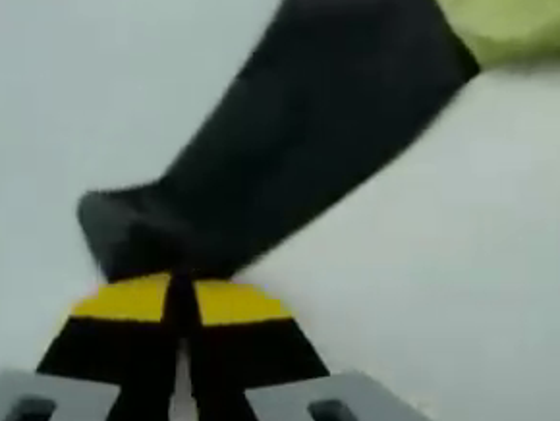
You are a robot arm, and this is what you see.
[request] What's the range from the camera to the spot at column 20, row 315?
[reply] roughly 17.4 centimeters
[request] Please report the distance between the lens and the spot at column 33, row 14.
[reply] roughly 35.1 centimeters
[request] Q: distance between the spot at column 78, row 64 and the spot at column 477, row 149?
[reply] roughly 27.3 centimeters
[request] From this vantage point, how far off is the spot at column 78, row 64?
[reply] roughly 26.7 centimeters
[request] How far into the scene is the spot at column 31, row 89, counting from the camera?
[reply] roughly 27.1 centimeters
